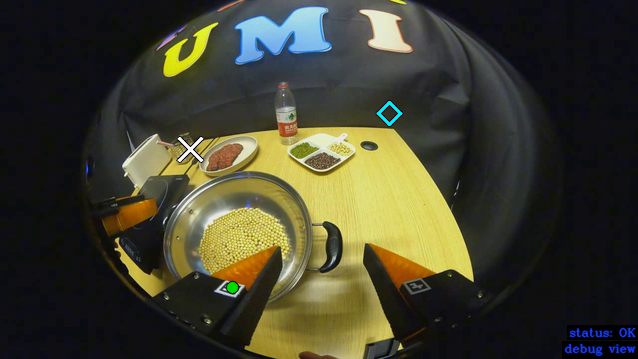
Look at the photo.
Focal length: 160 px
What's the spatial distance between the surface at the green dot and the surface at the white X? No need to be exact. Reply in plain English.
Looks like 69 cm.
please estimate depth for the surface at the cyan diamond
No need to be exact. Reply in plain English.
That's 51 cm.
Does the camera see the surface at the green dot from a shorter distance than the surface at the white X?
yes
